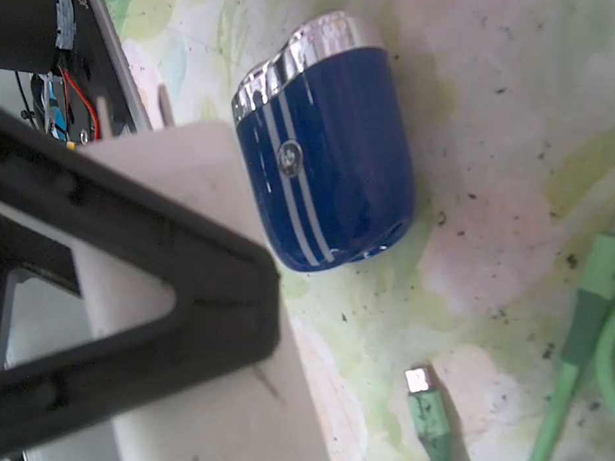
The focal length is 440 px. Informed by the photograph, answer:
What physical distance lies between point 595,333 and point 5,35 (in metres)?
0.334

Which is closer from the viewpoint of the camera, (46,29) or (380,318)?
(380,318)

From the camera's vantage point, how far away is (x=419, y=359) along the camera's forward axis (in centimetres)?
16.0

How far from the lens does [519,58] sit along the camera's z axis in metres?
0.136

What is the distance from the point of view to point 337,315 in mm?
182

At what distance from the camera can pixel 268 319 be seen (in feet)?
0.226

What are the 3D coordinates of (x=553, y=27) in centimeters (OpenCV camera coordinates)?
(6.0, -4.6, 13.1)

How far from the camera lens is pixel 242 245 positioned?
0.070 metres

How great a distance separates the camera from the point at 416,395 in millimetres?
156

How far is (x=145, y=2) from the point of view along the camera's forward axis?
24.9 cm

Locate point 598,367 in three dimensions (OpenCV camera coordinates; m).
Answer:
(0.073, 0.034, 0.126)

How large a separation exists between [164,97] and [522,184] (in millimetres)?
145

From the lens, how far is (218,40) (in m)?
0.213

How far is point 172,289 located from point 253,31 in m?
0.158

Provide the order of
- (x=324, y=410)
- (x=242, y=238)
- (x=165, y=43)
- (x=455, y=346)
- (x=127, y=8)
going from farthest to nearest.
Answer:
1. (x=127, y=8)
2. (x=165, y=43)
3. (x=324, y=410)
4. (x=455, y=346)
5. (x=242, y=238)

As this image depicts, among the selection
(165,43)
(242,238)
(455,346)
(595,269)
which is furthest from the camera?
(165,43)

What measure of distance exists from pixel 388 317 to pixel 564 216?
6.1cm

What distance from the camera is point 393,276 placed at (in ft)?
0.539

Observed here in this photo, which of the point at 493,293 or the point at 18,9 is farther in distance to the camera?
the point at 18,9

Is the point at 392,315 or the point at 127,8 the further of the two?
the point at 127,8

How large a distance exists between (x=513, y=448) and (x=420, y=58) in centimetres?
11.6

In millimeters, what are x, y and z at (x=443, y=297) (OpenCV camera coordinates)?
(43, 22, 153)

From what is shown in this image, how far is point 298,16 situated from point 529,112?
0.301ft
